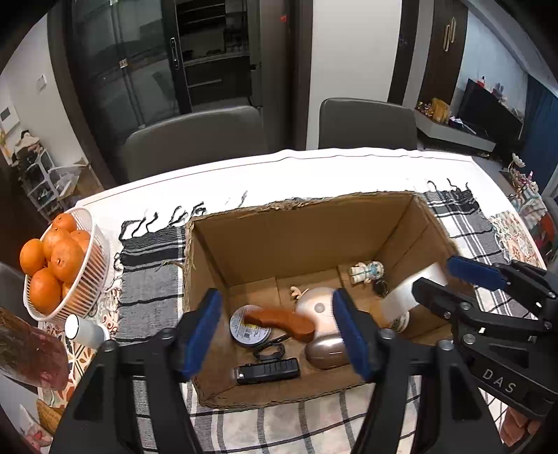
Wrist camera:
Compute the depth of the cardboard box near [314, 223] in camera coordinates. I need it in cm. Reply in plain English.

Relative to the camera, the cardboard box near [314, 223] sits at a depth of 20.7 cm.

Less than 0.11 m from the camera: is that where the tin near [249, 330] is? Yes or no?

no

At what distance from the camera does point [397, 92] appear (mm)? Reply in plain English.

Along the camera's viewing axis, point [397, 92] is 2118 mm out.

